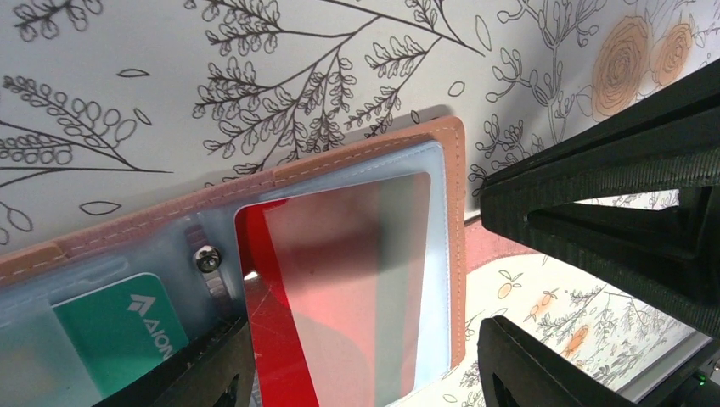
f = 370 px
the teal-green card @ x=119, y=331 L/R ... left
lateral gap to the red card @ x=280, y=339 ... left by 1.0 inches
